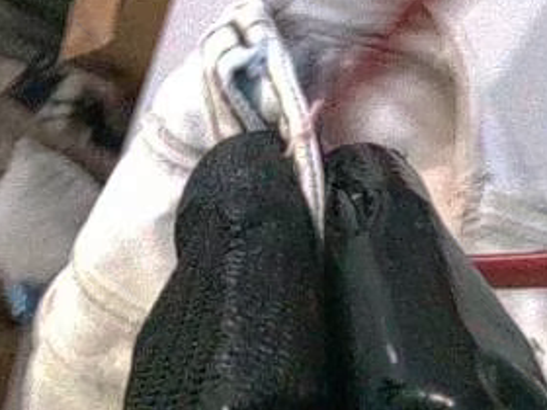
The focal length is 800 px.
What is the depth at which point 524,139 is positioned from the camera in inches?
12.18

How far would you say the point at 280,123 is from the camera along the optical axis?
0.304 ft

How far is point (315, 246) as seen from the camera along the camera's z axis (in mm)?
76

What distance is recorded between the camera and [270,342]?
0.063 meters

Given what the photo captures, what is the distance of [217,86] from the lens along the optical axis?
0.339ft

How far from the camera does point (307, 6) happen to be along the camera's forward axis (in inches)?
4.30

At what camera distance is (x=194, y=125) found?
0.368 ft

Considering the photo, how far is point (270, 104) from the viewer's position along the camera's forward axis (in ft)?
0.313

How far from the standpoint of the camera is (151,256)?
12.5 cm

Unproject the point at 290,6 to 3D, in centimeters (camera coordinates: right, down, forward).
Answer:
(0.2, -2.7, 10.8)
